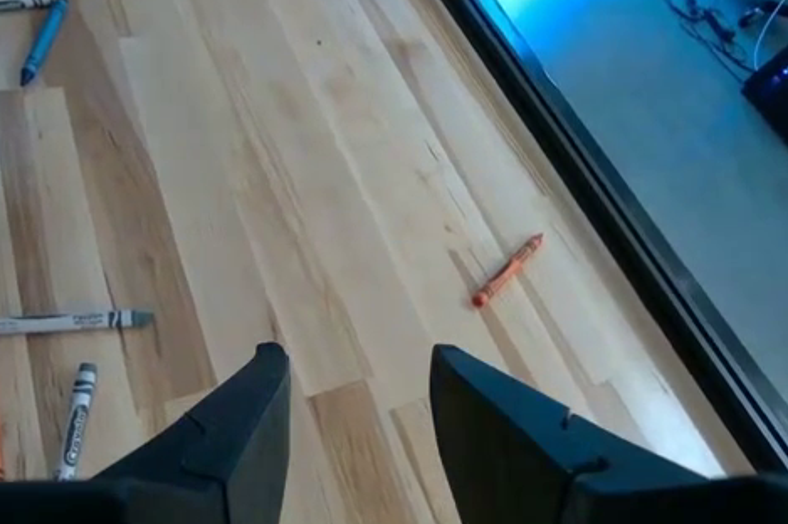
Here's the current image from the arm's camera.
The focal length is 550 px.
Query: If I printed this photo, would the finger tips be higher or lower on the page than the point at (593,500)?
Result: higher
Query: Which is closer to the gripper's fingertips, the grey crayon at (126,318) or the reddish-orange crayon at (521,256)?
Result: the grey crayon
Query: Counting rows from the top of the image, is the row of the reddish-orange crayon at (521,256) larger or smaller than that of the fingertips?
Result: smaller
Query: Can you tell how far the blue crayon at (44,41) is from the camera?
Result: 0.374 m
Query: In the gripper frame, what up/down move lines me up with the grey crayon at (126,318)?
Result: down: 0.070 m
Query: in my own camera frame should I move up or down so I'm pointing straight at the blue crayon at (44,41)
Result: up
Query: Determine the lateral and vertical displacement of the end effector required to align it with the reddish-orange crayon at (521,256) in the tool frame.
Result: right: 0.135 m / down: 0.069 m
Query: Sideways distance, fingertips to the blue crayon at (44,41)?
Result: left: 0.201 m
